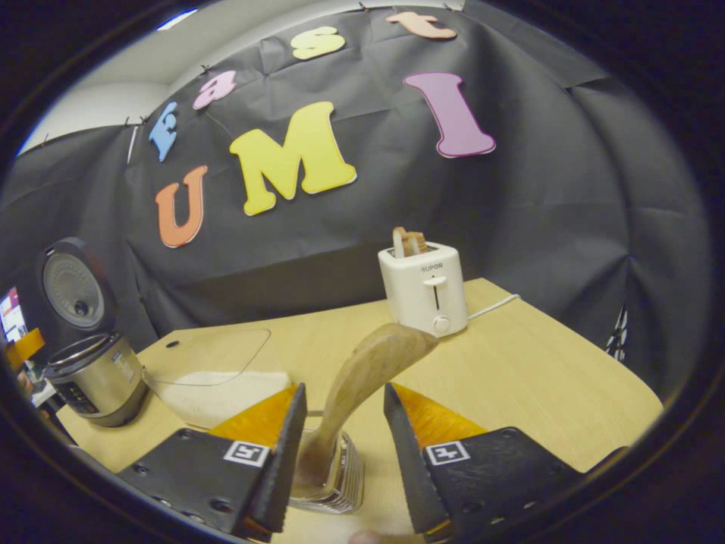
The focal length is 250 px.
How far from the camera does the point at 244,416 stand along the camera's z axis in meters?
0.09

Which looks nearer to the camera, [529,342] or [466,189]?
[529,342]

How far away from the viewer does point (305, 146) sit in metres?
0.56

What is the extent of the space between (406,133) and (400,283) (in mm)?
414

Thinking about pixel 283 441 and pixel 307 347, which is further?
pixel 307 347

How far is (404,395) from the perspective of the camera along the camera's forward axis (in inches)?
4.74

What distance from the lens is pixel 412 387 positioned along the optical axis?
0.30 m

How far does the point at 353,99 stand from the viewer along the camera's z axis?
494mm

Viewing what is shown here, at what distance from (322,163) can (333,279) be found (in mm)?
353

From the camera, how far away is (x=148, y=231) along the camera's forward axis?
721 millimetres

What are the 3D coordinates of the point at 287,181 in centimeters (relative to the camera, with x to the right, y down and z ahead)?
(-19.9, -27.9, 59.2)

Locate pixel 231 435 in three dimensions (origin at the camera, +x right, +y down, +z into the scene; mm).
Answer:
(-55, 80, 69)

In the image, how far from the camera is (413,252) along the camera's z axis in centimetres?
44.3

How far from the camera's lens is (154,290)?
0.78 m

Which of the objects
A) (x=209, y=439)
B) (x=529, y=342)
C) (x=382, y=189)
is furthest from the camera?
(x=382, y=189)

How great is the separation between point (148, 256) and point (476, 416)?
1.22 m

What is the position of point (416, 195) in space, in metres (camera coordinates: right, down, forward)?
(0.129, -0.204, 0.535)

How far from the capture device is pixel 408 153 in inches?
19.71

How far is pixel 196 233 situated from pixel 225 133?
16.33 inches

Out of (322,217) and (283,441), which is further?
(322,217)

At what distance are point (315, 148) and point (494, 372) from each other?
2.207 feet

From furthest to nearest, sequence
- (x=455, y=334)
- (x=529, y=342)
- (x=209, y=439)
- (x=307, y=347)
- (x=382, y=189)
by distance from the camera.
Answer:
(x=382, y=189) > (x=307, y=347) > (x=455, y=334) > (x=529, y=342) > (x=209, y=439)

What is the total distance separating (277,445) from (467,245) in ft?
1.97
